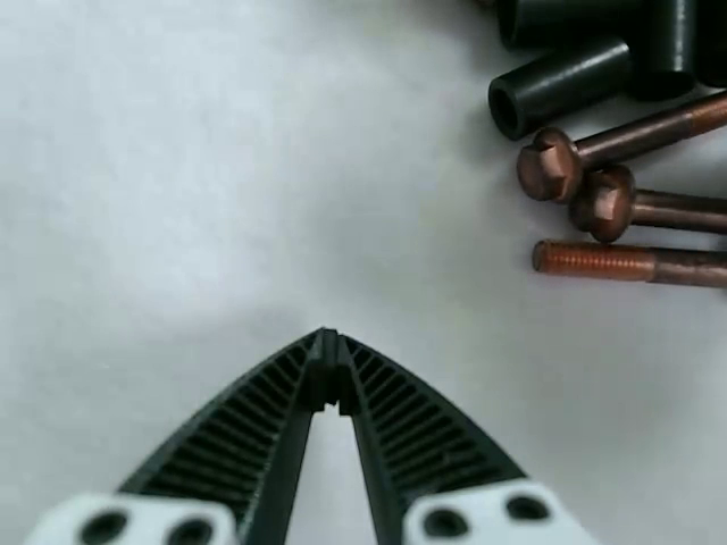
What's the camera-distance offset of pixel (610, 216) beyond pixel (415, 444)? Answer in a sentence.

Behind pixel (415, 444), at a greater camera distance, sits pixel (610, 216), by 42 millimetres.

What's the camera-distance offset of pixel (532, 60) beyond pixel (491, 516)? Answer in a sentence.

Behind pixel (491, 516), at a greater camera distance, sits pixel (532, 60), by 70 millimetres.

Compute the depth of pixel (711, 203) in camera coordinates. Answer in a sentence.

From the viewpoint of this photo, pixel (711, 203) is 140 millimetres away.

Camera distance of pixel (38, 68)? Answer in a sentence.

The z-distance from the camera to pixel (38, 68) is 153 millimetres.

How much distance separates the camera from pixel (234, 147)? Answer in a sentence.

The camera is separated from pixel (234, 147) by 151 millimetres.

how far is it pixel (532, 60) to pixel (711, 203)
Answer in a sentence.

The 3D distance between pixel (532, 60) and pixel (711, 203) comes to 63 millimetres.

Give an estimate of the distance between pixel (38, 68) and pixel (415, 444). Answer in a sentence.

distance from pixel (38, 68) to pixel (415, 444) is roughly 153 millimetres

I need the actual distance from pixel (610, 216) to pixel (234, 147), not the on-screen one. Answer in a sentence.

Measured in 3D, the distance from pixel (610, 216) to pixel (234, 147) is 106 millimetres.

